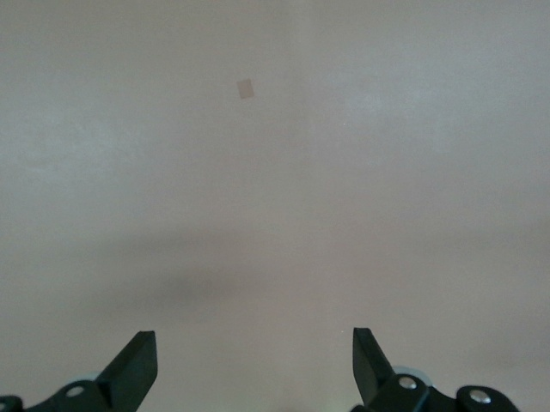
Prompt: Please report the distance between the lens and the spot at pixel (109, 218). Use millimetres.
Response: About 598 mm.

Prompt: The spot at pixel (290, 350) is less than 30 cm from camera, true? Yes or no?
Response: no

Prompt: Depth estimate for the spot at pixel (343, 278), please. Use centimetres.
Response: Maybe 61.1 cm.

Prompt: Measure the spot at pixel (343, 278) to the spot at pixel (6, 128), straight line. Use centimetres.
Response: Approximately 65.0 cm.

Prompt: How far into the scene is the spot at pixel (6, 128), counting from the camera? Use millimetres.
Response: I'd estimate 573 mm.

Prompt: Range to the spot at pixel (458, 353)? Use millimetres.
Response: 634 mm from the camera.

